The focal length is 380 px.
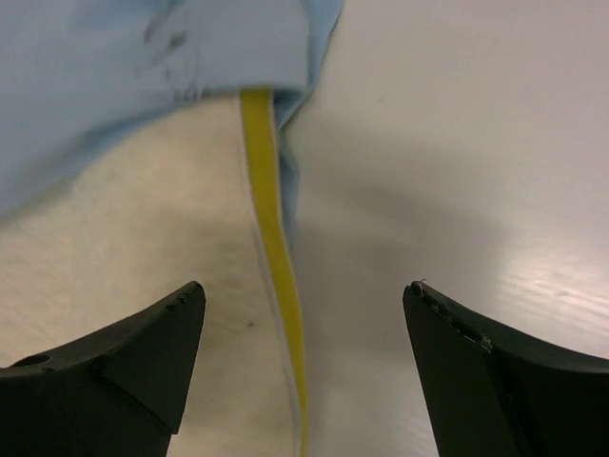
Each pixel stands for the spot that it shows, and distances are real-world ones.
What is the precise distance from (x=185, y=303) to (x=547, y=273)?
17.6 centimetres

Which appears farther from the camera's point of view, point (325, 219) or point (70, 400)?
point (325, 219)

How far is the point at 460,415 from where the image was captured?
9.6 cm

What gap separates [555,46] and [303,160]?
148 mm

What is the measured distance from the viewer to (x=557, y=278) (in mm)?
188

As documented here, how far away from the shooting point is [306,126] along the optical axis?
0.772ft

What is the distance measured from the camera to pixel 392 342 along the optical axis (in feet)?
0.70

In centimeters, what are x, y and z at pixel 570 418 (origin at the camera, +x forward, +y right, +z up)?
(5.6, 4.0, -2.9)

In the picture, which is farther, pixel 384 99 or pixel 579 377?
pixel 384 99

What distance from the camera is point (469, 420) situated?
0.09m

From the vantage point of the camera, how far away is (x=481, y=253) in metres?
0.20

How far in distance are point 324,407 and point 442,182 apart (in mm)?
150

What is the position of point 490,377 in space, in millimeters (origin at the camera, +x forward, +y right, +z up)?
(80, 39, -31)

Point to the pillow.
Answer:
(125, 257)

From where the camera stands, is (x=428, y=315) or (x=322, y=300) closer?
(x=428, y=315)

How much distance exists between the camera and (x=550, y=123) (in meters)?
0.19

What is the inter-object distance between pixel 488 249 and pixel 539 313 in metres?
0.04

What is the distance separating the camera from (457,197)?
0.672 ft

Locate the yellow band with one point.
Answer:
[271, 257]
